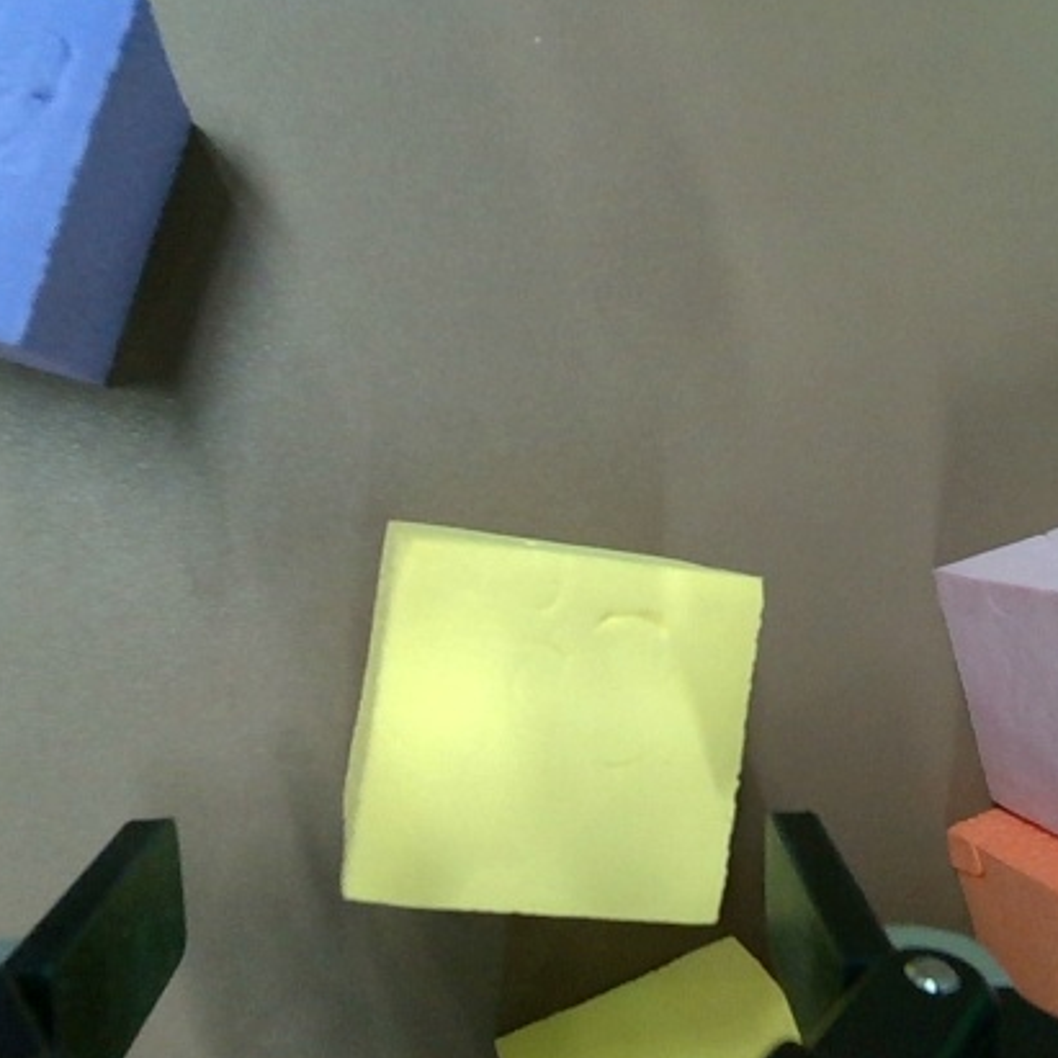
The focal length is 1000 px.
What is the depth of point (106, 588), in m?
0.203
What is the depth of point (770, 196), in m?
0.232
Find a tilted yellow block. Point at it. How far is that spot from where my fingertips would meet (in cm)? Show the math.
Where the fingertips would meet: pixel (475, 830), depth ≈ 16.4 cm
Tilted yellow block: pixel (552, 724), depth ≈ 16.3 cm
Ahead = object depth - fingertip depth = 16.3 - 16.4 = -0.1 cm
Right of the fingertips ≈ 1.3 cm
Down from the fingertips ≈ -1.8 cm
Distance = sqrt(ahead^2 + right^2 + down^2) = sqrt((-0.1)^2 + 1.3^2 + (-1.8)^2) = 2.2 cm
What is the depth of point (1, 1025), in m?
0.098
